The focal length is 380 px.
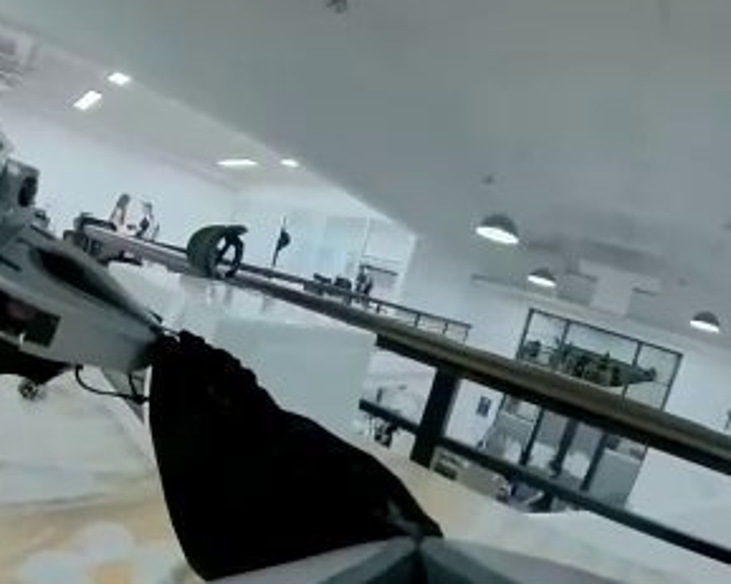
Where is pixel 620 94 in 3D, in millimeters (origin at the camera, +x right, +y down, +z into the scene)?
(2040, -1734, 2648)

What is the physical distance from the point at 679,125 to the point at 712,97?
17.31 inches

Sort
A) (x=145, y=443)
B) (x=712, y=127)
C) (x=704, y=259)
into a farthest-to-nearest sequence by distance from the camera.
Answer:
(x=704, y=259)
(x=712, y=127)
(x=145, y=443)

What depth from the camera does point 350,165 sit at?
4.732 meters

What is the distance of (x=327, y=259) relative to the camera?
265.48 inches

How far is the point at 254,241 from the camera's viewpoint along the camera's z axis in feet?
23.596

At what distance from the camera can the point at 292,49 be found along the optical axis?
2920 mm

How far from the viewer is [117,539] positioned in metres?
0.336

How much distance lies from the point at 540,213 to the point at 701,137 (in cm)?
265.8

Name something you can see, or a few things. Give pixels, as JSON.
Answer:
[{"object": "bag", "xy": [251, 461]}]

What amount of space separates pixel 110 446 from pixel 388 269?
6097mm

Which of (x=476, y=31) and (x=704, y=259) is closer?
(x=476, y=31)

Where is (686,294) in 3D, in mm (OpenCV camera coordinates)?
(5074, -125, 4856)

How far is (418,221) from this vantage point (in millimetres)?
6021

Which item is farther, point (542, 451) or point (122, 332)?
point (542, 451)

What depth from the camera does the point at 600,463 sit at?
18.733ft

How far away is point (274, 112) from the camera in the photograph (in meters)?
3.682

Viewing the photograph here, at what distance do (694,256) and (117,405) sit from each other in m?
6.027
